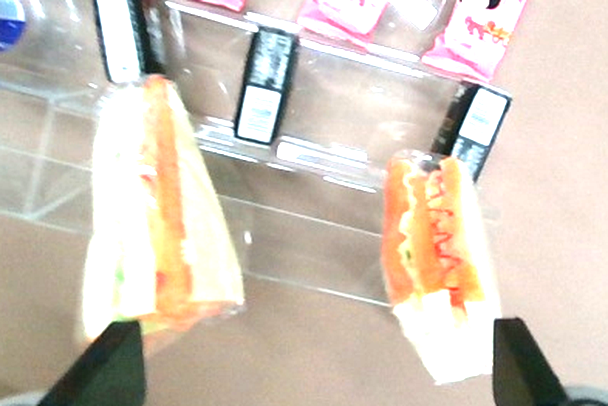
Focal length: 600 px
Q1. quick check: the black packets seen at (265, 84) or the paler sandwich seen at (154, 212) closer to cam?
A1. The paler sandwich

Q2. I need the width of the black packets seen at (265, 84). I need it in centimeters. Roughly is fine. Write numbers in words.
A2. Three centimetres

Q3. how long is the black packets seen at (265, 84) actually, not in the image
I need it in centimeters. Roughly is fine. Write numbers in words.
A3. Seven centimetres

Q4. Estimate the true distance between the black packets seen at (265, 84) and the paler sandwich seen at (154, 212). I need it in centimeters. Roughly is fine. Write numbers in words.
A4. Eleven centimetres

